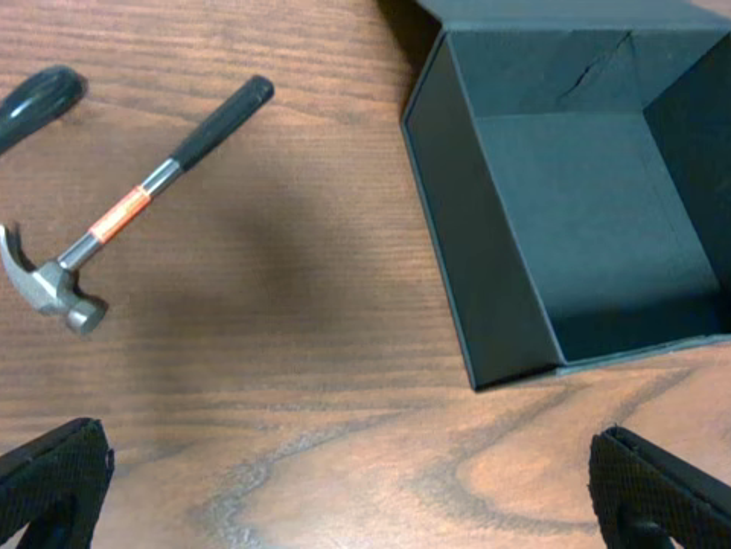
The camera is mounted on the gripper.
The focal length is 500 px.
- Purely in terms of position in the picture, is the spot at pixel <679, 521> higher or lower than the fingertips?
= lower
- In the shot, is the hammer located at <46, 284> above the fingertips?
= yes
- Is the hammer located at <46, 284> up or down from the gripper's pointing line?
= down
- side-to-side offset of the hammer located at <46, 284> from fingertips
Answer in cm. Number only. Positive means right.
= -14.6
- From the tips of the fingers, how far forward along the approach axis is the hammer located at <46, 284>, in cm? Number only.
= 13.8
